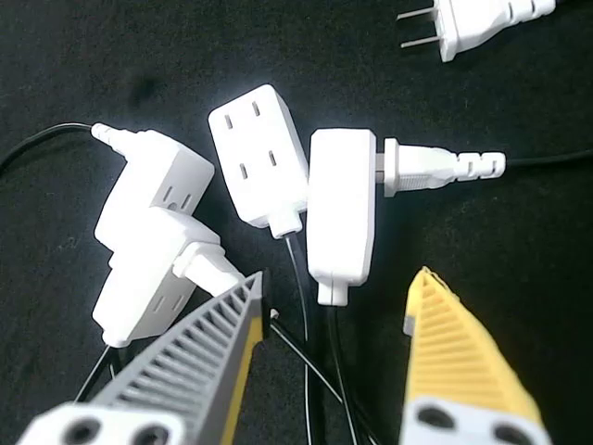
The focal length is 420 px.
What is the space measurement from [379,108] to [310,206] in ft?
0.195

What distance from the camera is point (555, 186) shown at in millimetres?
138

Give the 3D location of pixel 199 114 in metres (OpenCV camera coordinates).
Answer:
(-0.041, -0.048, 0.196)

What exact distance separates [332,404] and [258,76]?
0.138 m

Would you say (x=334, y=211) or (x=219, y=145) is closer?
(x=334, y=211)

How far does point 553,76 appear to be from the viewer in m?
0.147

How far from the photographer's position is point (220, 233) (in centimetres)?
17.7

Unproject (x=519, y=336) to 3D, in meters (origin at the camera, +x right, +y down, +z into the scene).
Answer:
(0.073, 0.037, 0.132)

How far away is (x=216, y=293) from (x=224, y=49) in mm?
118

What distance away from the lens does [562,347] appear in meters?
0.127

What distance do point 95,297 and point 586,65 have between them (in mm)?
215

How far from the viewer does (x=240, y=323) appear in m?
0.102

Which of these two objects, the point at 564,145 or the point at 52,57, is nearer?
the point at 564,145

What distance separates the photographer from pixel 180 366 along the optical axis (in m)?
0.088

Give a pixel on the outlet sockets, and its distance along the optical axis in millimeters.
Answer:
(258, 152), 158 millimeters

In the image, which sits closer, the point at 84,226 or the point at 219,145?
the point at 219,145

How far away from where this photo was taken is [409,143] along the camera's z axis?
0.521 ft

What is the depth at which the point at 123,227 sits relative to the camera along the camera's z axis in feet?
0.527
